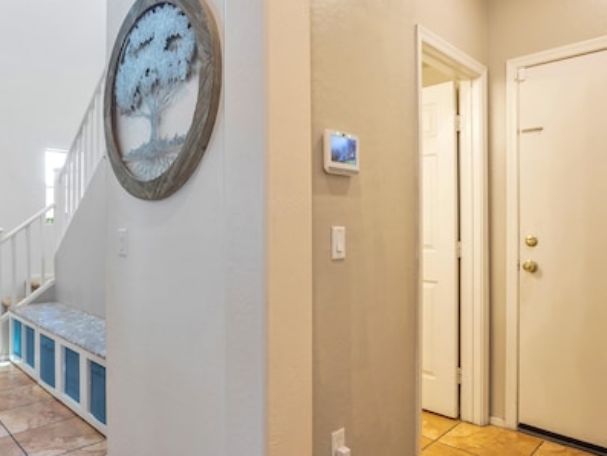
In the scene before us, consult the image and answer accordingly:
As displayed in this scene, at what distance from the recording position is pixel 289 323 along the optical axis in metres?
1.39

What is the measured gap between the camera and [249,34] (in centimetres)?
138

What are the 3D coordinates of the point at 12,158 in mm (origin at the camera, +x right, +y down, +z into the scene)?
(-2927, -697, 4469)

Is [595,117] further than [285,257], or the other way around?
[595,117]

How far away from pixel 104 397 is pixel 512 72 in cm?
284

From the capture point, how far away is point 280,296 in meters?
1.36

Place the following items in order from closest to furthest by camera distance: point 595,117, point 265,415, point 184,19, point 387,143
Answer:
point 265,415, point 184,19, point 387,143, point 595,117

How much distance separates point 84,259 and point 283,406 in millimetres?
2650

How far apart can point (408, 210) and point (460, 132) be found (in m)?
0.94

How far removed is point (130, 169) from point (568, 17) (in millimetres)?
2300

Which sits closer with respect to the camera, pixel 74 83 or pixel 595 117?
pixel 595 117

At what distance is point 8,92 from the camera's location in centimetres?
445

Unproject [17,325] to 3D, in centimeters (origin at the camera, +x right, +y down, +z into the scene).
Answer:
(-234, 80, 359)

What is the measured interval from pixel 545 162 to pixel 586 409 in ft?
4.17

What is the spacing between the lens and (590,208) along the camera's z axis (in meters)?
2.44

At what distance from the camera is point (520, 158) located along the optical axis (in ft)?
8.68

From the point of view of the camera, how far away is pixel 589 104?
8.06ft

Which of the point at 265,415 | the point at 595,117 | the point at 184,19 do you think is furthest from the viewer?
the point at 595,117

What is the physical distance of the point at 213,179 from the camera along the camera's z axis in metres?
1.53

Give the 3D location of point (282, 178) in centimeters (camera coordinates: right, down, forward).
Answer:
(-7, -14, 137)

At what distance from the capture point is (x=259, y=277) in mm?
1333

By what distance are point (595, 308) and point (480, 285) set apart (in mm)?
531

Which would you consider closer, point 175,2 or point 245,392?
point 245,392
